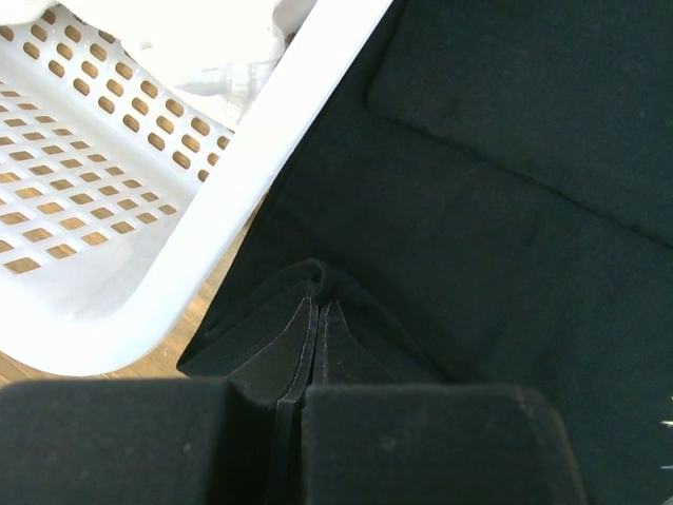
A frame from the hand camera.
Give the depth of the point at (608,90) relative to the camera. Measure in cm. 17.2 cm
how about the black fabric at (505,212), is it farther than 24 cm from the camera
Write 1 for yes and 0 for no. 0
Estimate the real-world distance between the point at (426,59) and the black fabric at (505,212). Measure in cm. 7.6 cm
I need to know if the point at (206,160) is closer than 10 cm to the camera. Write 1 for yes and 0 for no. 0
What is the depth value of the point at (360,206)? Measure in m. 0.196 m
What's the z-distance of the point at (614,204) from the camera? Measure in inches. 7.0 in
